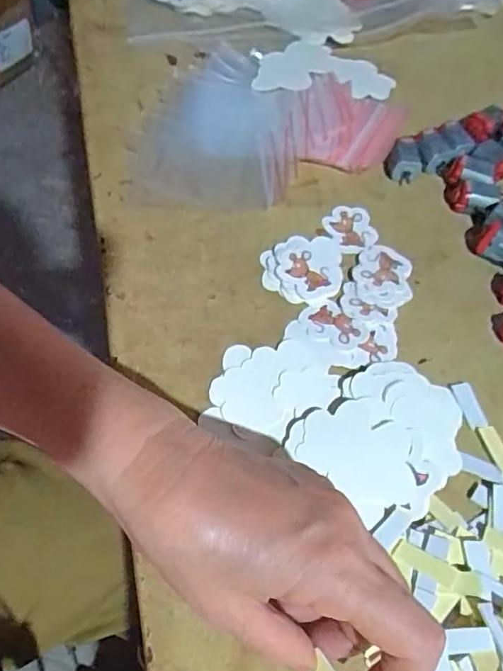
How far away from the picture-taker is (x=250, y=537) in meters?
0.182

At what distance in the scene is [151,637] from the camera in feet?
0.714

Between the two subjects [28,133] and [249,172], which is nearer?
[249,172]

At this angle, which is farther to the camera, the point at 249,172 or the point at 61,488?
the point at 249,172

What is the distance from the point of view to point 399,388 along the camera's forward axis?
31.6cm

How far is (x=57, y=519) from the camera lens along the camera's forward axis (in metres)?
0.328

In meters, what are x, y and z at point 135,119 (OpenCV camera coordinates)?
(-0.091, -0.149, 0.431)

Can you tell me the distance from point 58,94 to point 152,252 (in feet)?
4.861

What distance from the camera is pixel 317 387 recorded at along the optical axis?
0.315 metres

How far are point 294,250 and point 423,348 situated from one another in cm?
10.1

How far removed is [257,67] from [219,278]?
0.206 m

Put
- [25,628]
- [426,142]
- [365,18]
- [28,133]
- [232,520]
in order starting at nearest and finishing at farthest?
[232,520]
[25,628]
[426,142]
[365,18]
[28,133]

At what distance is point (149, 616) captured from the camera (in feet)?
0.732

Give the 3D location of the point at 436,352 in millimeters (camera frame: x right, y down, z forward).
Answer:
(107, 18, 349)

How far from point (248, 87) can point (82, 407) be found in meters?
0.337

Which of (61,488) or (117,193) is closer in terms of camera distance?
(61,488)

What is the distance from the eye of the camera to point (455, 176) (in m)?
0.428

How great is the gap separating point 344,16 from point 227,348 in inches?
13.45

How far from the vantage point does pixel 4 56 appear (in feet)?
5.290

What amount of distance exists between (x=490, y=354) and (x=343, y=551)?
21.2 centimetres

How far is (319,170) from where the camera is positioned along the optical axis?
0.425 meters

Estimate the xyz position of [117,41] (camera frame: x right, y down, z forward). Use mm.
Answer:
(-116, -226, 489)

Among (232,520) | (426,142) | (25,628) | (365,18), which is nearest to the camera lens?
(232,520)
